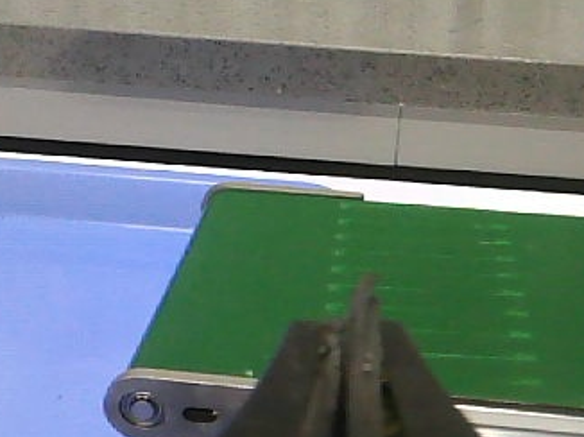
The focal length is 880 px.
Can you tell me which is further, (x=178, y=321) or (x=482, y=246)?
(x=482, y=246)

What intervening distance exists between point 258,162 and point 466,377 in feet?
1.157

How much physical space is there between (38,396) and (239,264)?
0.353 ft

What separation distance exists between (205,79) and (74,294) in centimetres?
19.5

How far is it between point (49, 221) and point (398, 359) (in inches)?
18.47

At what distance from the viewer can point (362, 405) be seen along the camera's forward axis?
10.0 cm

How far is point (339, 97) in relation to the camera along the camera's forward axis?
0.602 m

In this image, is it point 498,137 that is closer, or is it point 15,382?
point 15,382

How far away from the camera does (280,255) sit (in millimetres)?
392

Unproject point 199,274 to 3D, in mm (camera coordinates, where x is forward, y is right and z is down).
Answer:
(374, -39, 24)

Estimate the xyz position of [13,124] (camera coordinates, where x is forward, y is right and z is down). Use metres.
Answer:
(0.647, -0.200, -0.068)

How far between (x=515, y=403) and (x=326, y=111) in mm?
345

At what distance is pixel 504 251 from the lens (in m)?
0.398

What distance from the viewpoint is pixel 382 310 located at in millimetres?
351

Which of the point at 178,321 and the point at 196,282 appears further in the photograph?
the point at 196,282

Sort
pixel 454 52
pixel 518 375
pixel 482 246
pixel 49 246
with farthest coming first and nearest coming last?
pixel 454 52
pixel 49 246
pixel 482 246
pixel 518 375

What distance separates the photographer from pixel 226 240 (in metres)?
0.401

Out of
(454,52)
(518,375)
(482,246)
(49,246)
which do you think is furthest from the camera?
(454,52)

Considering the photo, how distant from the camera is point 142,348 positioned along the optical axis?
0.325 m

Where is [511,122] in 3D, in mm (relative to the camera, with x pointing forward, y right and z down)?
(603, 153, -67)

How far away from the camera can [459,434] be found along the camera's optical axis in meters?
0.087

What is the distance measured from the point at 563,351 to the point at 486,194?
0.292m

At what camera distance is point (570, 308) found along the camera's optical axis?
14.07 inches
